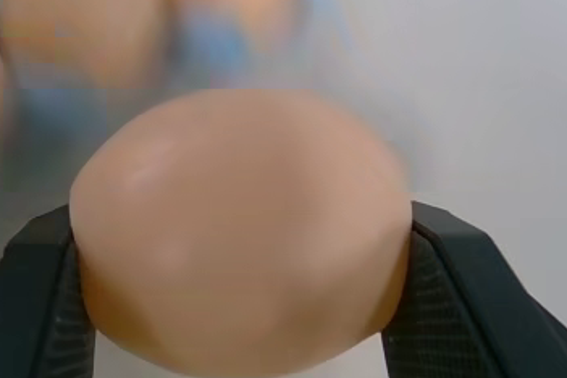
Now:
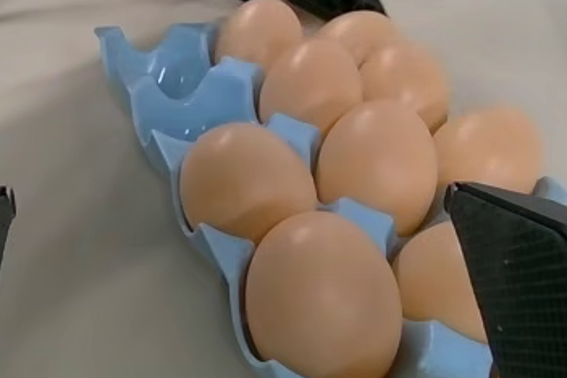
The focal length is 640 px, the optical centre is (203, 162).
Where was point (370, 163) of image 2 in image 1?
out of view
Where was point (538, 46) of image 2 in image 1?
out of view
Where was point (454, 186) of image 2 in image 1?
on the gripper
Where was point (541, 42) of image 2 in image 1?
out of view
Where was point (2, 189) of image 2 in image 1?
on the gripper
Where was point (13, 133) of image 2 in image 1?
out of view
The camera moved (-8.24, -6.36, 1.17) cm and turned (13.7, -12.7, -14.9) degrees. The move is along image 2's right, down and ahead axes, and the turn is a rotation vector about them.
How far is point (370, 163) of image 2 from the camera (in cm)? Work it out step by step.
Same point in image 1: out of view, so can't triangulate
Estimated depth ≈ 22.1 cm
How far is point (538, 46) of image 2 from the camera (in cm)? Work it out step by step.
Same point in image 1: out of view, so can't triangulate
Estimated depth ≈ 45.0 cm
